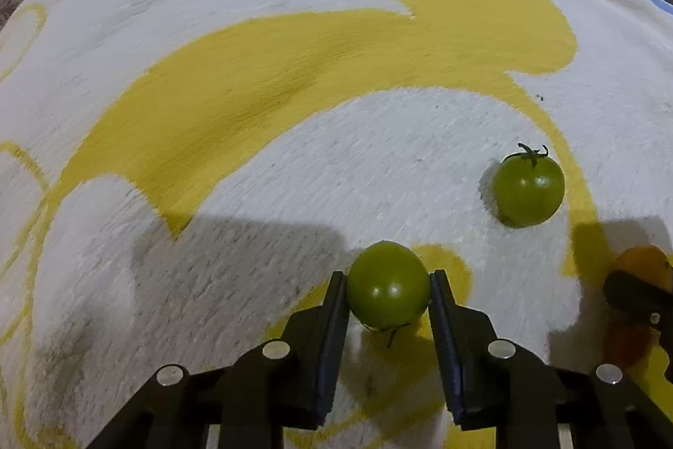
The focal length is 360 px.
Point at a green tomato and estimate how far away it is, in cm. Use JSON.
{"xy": [388, 292], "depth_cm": 10.9}
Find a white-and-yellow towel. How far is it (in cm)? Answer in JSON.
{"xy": [333, 167], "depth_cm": 16.1}
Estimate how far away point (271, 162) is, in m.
0.155
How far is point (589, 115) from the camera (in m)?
0.205
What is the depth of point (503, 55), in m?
0.206
